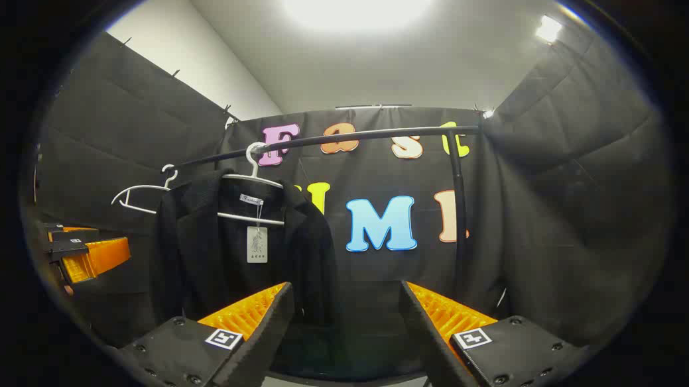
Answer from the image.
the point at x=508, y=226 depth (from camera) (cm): 80.8
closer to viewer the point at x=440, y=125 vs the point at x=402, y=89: point at x=440, y=125
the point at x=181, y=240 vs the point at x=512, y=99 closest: point at x=181, y=240
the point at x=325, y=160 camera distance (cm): 113.6
